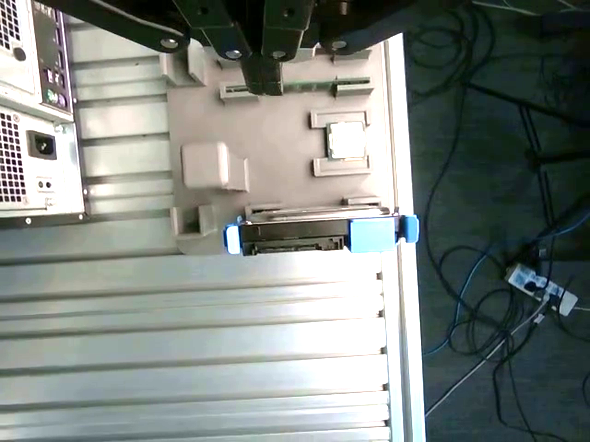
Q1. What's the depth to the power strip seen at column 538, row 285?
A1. 112.2cm

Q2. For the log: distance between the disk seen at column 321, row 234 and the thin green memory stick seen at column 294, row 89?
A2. 19.0cm

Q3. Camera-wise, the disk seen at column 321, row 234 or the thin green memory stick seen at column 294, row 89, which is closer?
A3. the disk

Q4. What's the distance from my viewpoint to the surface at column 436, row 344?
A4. 116.7cm

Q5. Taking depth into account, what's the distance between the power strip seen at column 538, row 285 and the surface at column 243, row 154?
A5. 113.9cm

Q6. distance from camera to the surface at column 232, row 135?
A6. 36.4cm

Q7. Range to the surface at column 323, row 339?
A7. 37.7cm

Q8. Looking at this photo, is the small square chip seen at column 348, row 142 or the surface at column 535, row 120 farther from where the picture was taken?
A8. the surface at column 535, row 120

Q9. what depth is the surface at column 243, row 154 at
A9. 36.5cm

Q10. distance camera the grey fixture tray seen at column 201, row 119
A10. 36.5cm

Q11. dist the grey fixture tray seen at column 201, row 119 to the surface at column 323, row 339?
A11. 25.6cm

